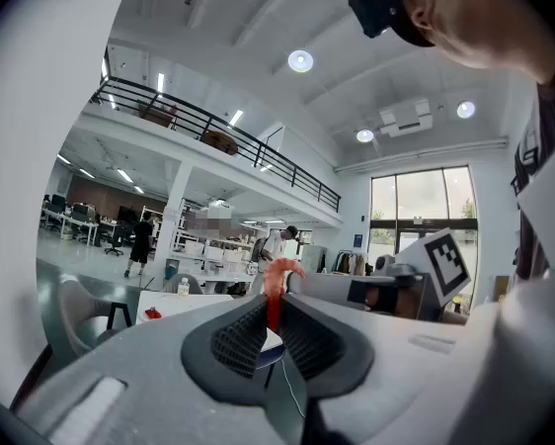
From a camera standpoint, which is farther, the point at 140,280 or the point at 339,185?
the point at 339,185

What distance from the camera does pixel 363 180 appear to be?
5.319m

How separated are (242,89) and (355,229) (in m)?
5.705

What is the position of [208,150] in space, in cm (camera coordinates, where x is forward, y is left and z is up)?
(247.9, 127.4, 133.8)

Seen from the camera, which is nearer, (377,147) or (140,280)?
(140,280)

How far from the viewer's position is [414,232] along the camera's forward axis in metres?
3.801

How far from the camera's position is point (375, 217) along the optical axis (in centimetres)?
482.1

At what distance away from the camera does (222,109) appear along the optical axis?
4.342m

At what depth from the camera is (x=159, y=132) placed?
1.903m

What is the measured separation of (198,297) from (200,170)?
2380 millimetres

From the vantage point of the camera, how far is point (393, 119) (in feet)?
10.148

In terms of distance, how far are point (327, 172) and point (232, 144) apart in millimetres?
3823

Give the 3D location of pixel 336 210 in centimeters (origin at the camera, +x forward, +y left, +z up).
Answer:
(571.4, -234.1, 49.5)

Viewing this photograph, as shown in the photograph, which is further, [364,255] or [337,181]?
[337,181]

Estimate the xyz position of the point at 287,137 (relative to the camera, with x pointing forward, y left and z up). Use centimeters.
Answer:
(431.9, -32.9, 265.7)

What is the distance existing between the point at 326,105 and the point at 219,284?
19.199 feet

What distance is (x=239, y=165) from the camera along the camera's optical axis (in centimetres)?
287.4

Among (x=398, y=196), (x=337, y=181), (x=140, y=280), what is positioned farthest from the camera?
(x=337, y=181)

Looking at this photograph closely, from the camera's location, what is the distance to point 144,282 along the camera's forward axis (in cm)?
194.6

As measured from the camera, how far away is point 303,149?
4739 mm

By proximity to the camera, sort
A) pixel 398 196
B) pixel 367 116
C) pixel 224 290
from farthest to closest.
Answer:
pixel 398 196, pixel 367 116, pixel 224 290

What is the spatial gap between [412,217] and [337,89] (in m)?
4.560

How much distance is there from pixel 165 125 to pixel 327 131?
5.076 meters
